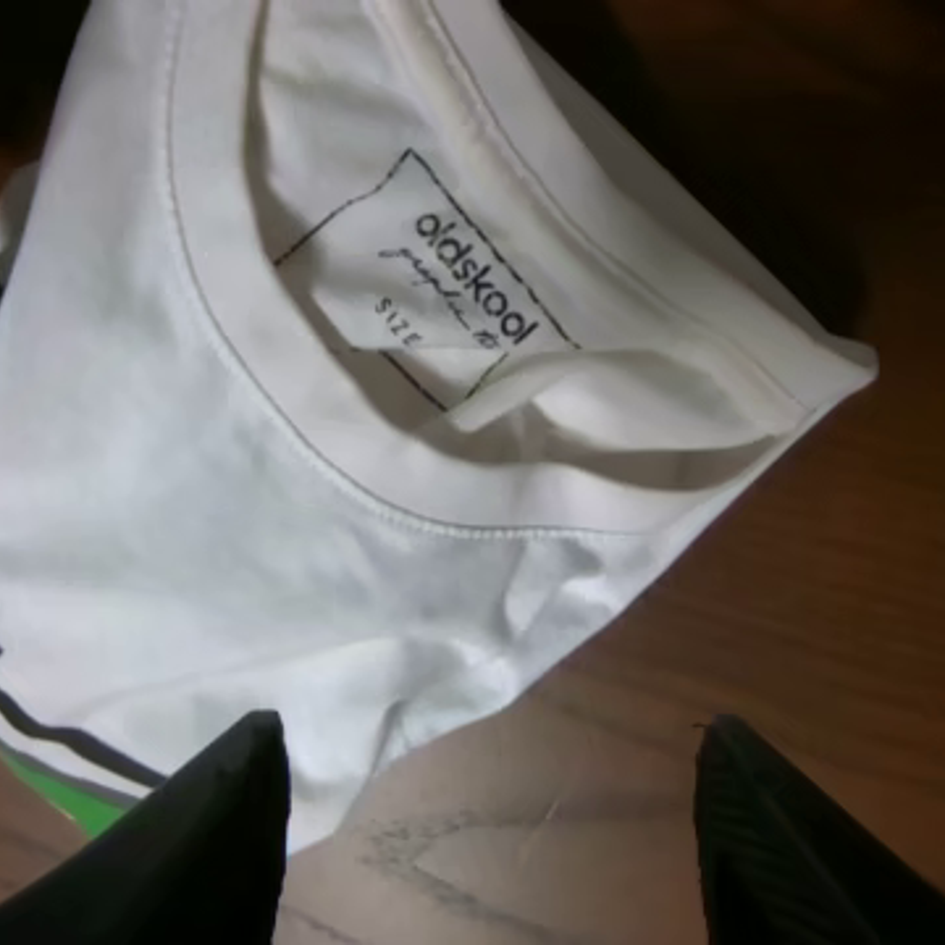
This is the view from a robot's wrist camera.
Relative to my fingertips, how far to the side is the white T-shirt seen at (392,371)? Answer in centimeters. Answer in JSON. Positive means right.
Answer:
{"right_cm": -2}
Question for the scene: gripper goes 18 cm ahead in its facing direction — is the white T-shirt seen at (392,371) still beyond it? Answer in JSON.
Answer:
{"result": false}
